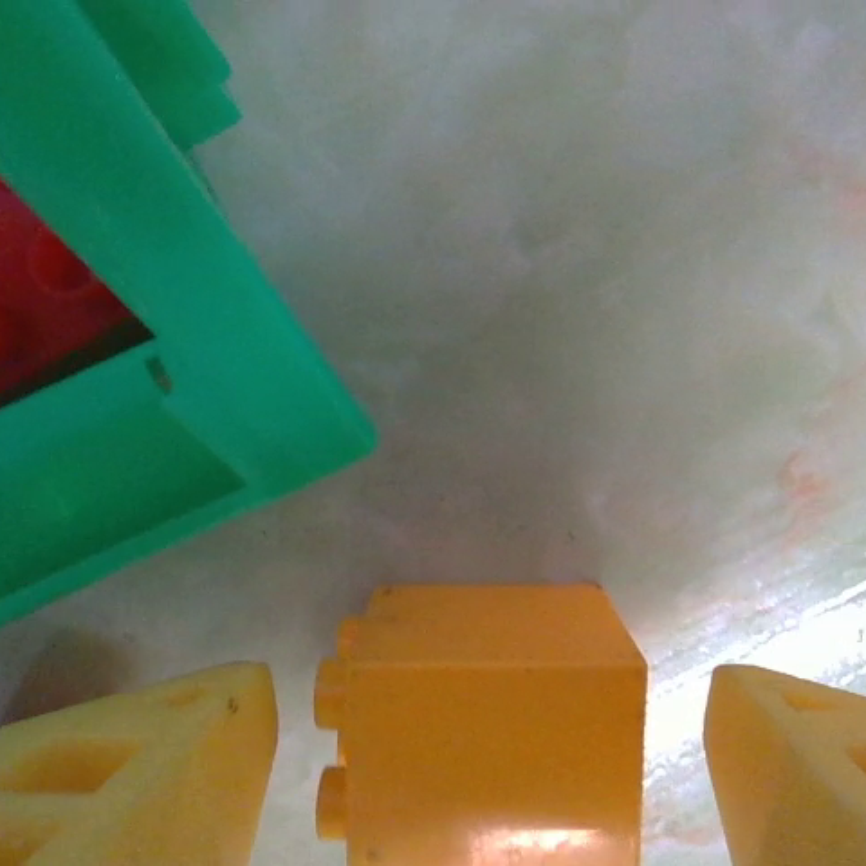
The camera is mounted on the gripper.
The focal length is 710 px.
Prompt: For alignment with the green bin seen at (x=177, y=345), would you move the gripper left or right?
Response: From what I can see, left.

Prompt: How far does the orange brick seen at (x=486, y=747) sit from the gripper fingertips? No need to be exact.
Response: The orange brick seen at (x=486, y=747) is 1 centimetre away.

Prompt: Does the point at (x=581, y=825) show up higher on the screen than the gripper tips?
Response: No.

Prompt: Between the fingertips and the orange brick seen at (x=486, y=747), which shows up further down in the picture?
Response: In the picture, the orange brick seen at (x=486, y=747) appears further down.

